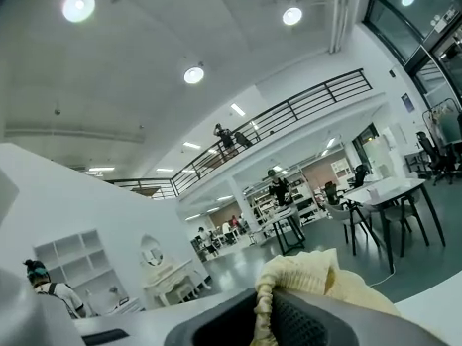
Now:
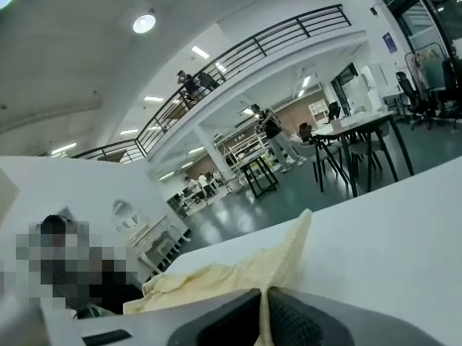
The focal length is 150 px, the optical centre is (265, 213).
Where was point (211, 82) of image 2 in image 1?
[246, 141]
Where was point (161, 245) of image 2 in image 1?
[181, 288]
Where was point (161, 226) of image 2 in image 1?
[184, 270]
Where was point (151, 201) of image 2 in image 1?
[177, 241]
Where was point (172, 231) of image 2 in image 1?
[194, 276]
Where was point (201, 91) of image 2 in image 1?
[237, 147]
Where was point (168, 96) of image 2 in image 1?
[206, 146]
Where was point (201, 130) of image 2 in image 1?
[234, 181]
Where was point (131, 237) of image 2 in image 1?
[153, 275]
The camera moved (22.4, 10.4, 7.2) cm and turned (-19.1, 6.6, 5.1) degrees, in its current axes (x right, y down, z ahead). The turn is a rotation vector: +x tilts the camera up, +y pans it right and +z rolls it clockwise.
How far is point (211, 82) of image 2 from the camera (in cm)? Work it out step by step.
Same point in image 1: (246, 141)
Lens distortion: too large to triangulate
Depth by eye: about 353.1 cm
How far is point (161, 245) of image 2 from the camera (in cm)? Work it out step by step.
Same point in image 1: (181, 288)
Lens distortion: too large to triangulate
Depth by eye: about 254.3 cm
